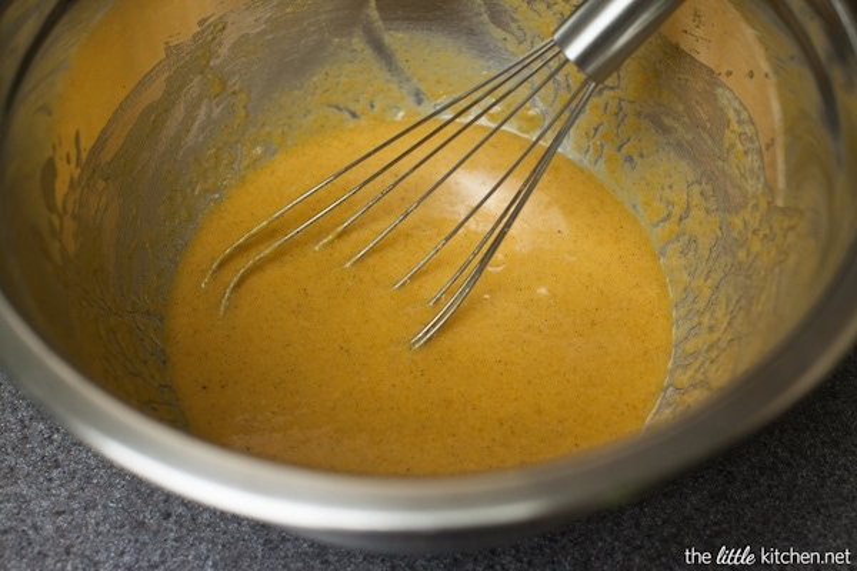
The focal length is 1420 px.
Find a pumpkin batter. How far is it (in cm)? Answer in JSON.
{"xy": [359, 329], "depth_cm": 45.7}
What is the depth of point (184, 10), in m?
0.461
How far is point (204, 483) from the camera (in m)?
0.322
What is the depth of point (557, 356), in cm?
45.4
